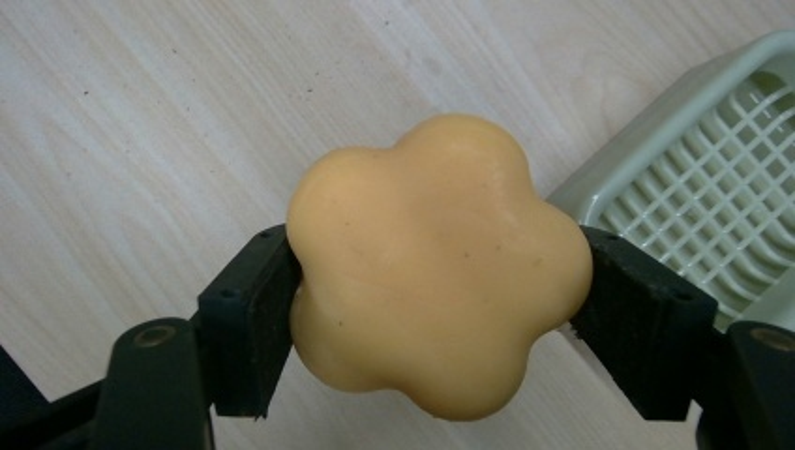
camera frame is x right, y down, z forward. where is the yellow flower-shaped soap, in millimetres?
(9, 6, 75)

